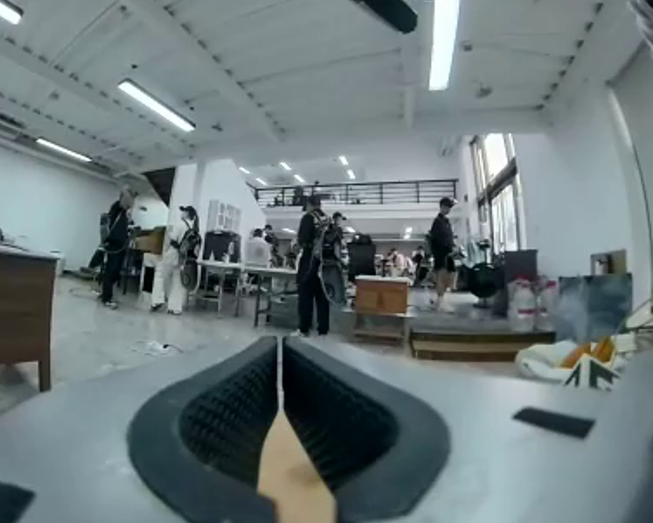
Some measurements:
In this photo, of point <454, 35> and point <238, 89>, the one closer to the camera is point <454, 35>.
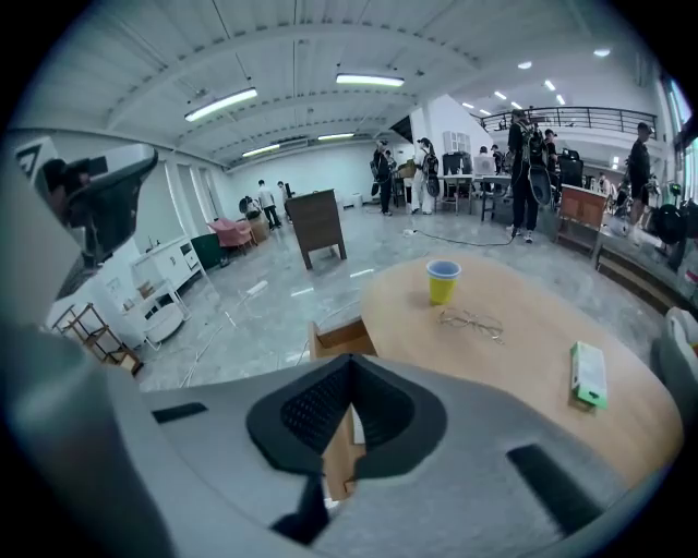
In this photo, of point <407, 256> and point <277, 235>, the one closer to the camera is point <407, 256>.
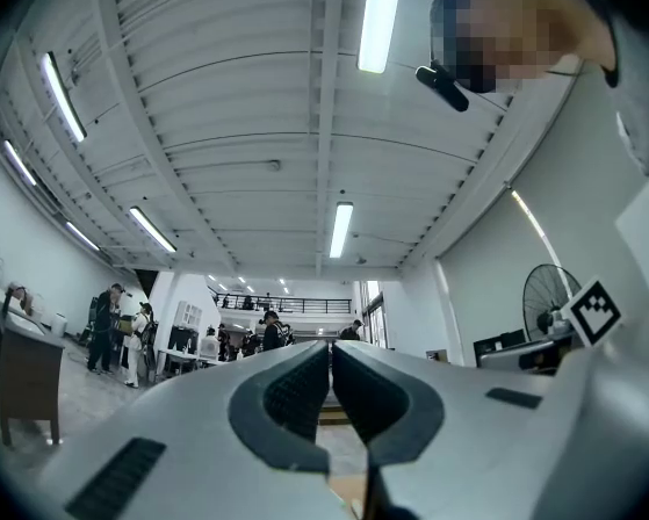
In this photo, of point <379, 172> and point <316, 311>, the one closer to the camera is point <379, 172>.
